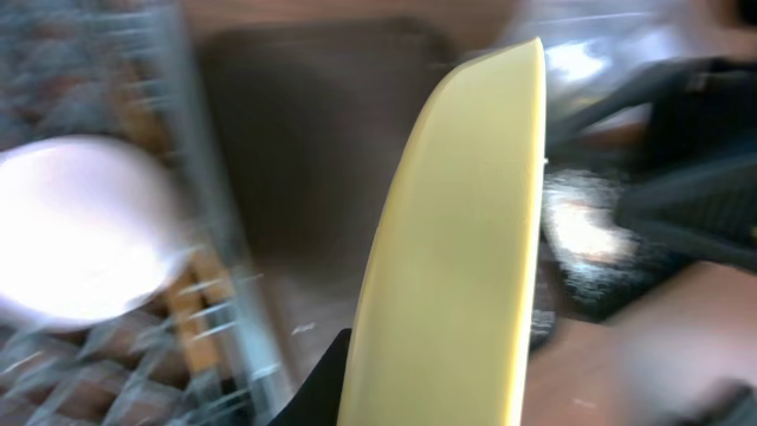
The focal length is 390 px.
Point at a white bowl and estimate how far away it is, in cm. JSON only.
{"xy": [71, 231], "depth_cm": 21.3}
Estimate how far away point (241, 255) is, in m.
0.324
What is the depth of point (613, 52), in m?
0.590
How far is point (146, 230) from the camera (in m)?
0.230
